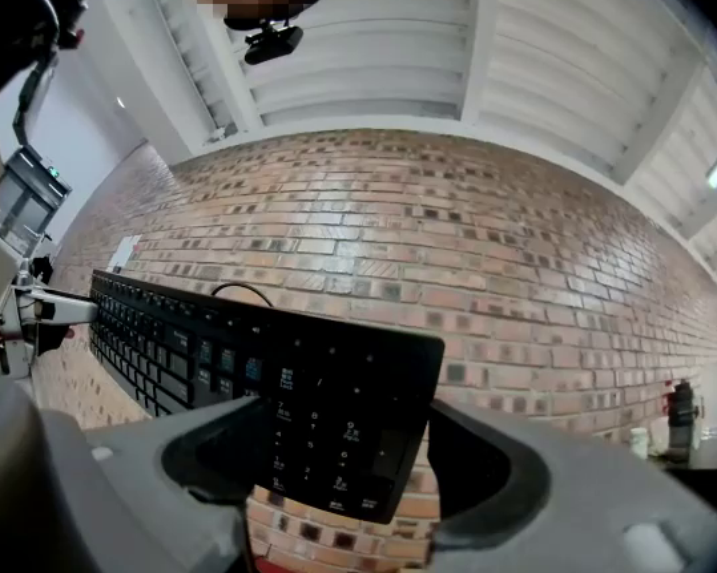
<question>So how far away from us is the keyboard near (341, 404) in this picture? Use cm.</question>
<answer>about 8.7cm</answer>
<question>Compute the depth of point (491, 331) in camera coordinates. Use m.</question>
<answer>about 0.440m</answer>
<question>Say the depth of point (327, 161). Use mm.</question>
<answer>about 825mm</answer>
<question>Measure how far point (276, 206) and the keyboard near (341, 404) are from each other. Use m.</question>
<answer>about 0.772m</answer>
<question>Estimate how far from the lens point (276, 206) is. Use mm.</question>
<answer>about 702mm</answer>
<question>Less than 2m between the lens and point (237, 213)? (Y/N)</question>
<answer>Y</answer>
